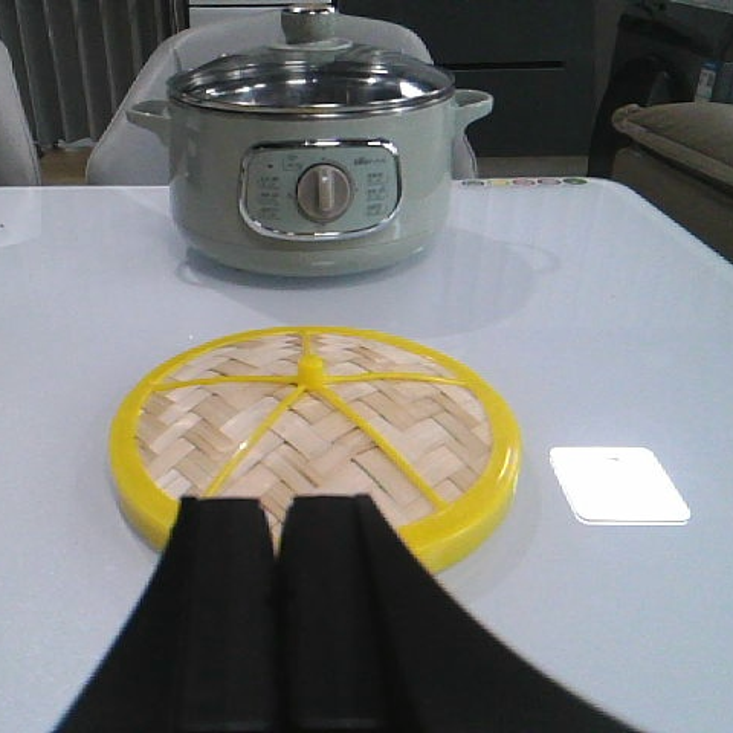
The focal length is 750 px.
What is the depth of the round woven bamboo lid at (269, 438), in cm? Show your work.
Physical size ≈ 21.3 cm
Edges: (113, 425), (517, 460)
Apparent size = √((517 - 113)² + (460 - 425)²) = 406 px
Distance = focal length × physical size / apparent size = 750 × 21.3 / 406 = 39.3 cm
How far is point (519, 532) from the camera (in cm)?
35.9
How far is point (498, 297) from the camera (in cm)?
58.9
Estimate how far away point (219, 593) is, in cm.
8.9
